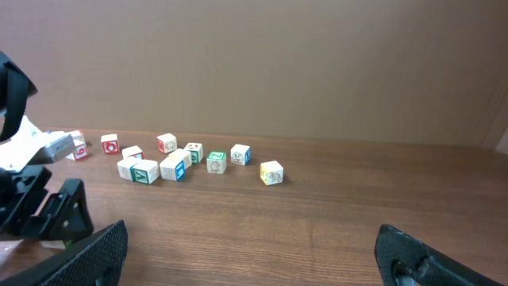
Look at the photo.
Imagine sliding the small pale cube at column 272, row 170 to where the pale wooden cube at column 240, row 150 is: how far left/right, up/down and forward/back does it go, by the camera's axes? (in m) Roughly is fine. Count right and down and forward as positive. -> [-0.06, -0.03, +0.06]
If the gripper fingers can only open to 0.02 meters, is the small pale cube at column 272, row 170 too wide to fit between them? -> yep
